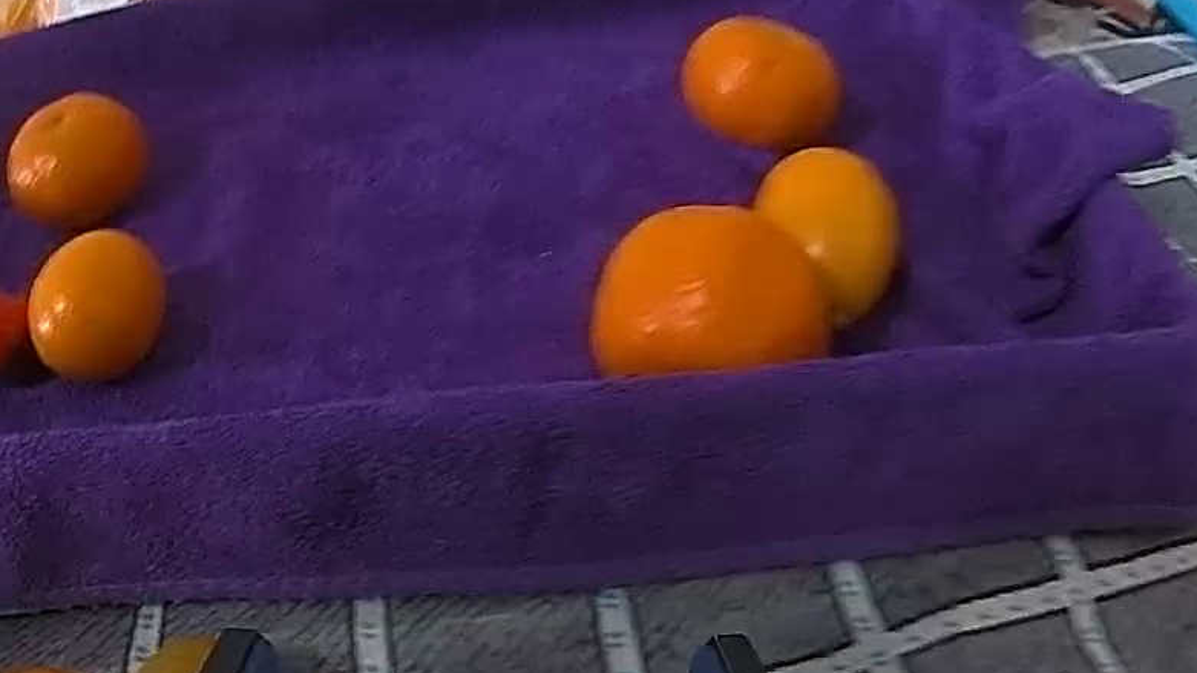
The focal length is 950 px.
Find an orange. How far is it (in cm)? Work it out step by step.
Position in the image: (699, 287)
Edge pixels: (595, 294), (820, 282)
Size in pixels = sqrt((820 - 595)^2 + (294 - 282)^2) = 225 px
True size ≈ 4.0 cm
Depth = focal length * true size / size in pixels = 950 * 4.0 / 225 = 16.9 cm
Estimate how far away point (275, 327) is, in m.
0.211
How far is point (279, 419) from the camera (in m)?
0.146
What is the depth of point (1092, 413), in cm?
13.8
